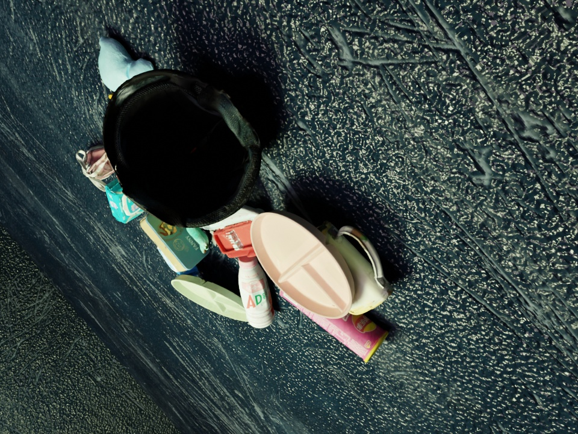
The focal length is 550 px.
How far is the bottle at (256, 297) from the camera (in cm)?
125.4
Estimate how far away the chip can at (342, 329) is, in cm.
107.4
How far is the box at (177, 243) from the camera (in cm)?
135.8
